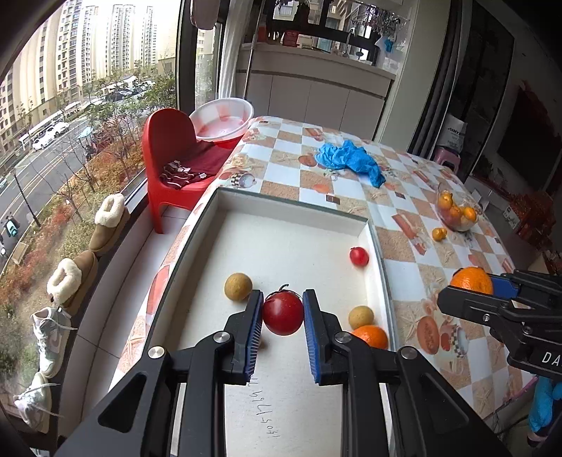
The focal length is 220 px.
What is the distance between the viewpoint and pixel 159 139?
0.681 meters

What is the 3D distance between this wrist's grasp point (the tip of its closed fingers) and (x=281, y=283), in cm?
9.6

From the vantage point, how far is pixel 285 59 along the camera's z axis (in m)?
1.129

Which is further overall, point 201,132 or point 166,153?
point 201,132

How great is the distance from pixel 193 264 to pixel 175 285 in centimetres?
3.9

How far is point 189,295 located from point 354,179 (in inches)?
14.42

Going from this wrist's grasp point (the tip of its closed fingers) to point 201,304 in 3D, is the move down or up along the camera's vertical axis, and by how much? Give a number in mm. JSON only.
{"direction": "down", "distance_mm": 28}

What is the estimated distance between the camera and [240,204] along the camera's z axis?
0.911ft

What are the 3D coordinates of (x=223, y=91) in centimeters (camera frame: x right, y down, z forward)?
(-44.9, -110.6, 129.9)

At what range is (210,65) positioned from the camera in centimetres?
118.6

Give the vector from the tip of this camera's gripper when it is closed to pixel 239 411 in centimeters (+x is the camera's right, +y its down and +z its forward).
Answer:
(-3.5, 10.4, 0.3)

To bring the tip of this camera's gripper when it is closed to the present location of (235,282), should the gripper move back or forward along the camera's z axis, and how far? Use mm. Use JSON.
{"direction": "forward", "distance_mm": 58}

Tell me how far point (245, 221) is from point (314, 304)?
19.5 cm

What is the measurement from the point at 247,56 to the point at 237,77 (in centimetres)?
18.7

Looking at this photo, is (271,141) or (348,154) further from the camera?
(271,141)

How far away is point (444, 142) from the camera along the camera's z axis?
1283mm

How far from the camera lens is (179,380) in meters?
0.064

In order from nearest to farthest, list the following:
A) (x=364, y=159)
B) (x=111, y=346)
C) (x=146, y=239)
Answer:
(x=364, y=159) → (x=111, y=346) → (x=146, y=239)

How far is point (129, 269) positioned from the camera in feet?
2.484

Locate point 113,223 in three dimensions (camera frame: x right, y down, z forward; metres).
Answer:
(-0.615, -0.062, 0.605)

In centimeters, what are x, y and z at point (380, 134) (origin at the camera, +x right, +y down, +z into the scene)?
(74.3, -81.1, 139.6)

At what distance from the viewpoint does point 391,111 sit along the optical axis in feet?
4.033

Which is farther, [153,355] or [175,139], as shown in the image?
[175,139]

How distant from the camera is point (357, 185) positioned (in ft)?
1.302

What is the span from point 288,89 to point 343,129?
0.528 m

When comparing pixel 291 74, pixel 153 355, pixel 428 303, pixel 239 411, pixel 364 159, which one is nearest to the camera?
pixel 153 355

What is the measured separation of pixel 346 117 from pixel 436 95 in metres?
0.773
